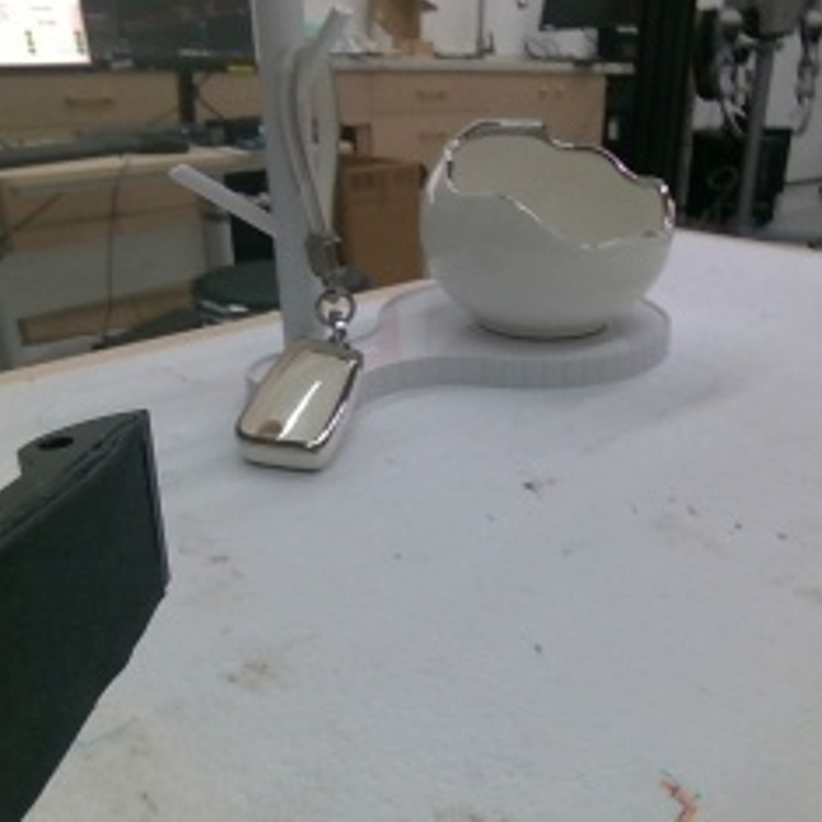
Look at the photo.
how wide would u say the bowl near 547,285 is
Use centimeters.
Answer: Just about 12.5 cm.
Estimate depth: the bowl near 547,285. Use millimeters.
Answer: The camera is 366 mm from the bowl near 547,285.
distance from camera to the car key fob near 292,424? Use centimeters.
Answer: Roughly 30.4 cm.
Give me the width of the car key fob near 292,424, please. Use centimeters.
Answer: It measures about 3.9 cm.
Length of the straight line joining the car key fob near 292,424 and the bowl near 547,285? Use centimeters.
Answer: approx 14.3 cm
